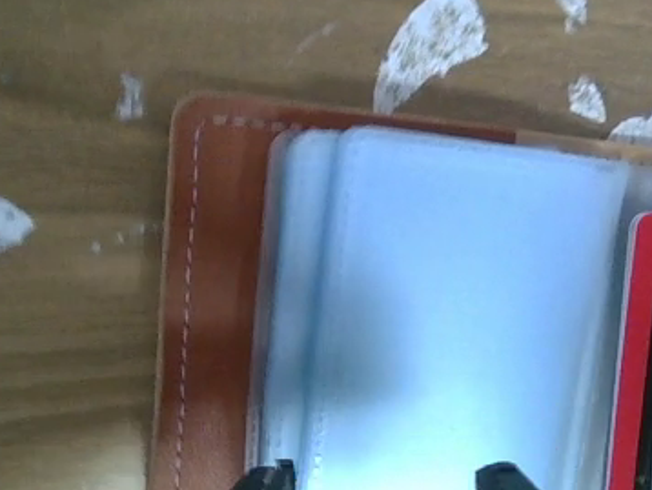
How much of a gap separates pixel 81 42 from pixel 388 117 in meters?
0.047

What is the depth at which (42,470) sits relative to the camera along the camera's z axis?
108 mm

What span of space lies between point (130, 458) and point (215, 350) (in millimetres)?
21

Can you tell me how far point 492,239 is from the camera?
0.374ft

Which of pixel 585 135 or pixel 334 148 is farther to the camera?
pixel 585 135

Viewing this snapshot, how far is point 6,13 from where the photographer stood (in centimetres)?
9.6

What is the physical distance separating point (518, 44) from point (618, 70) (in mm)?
24

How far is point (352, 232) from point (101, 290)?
0.123ft

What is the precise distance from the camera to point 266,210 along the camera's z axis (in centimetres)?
10.9

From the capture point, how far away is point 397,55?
0.386 feet

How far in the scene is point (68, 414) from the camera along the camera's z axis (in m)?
0.108

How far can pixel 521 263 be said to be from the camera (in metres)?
0.118

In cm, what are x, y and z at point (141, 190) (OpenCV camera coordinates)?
(-2.7, -0.8, 10.6)

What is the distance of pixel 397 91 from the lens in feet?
0.390

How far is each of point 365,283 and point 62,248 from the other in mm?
43

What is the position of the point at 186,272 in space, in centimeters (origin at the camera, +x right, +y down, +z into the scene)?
(-2.1, 0.4, 10.9)

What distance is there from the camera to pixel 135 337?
11.0cm

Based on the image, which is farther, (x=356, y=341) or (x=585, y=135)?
(x=585, y=135)

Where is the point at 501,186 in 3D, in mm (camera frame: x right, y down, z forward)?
(28, -9, 112)

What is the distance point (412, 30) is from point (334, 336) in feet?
0.171

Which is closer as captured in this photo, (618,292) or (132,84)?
(132,84)
